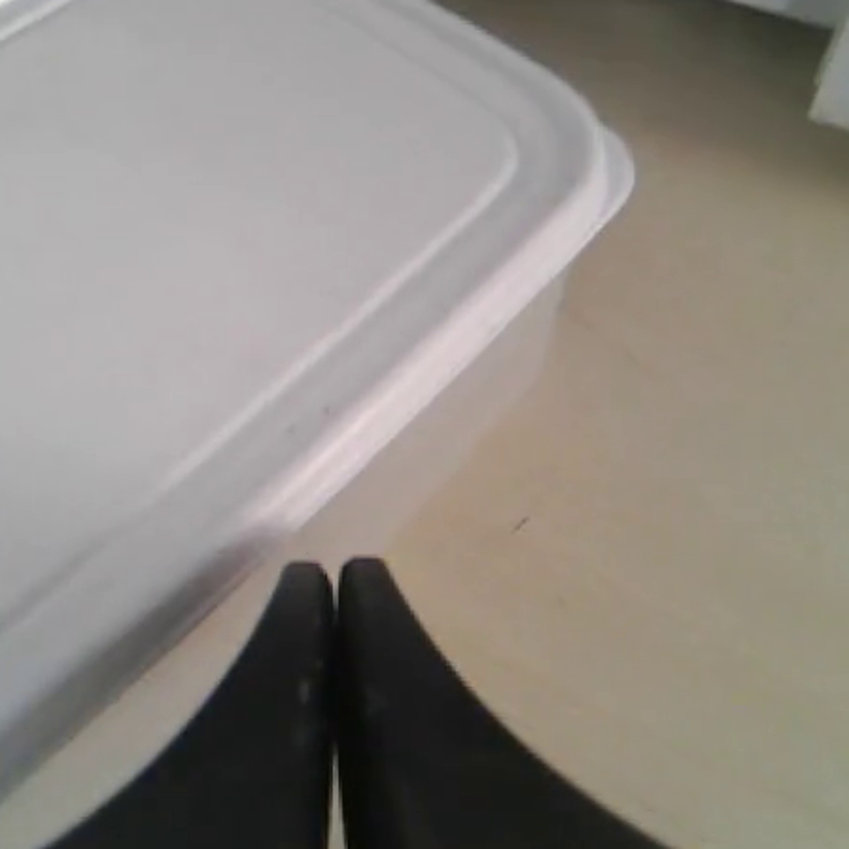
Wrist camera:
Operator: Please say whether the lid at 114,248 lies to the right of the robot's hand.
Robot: no
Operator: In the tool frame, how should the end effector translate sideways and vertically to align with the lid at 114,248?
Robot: left by 3.7 centimetres / up by 3.6 centimetres
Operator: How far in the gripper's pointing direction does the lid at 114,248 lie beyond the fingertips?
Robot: roughly 5.8 centimetres
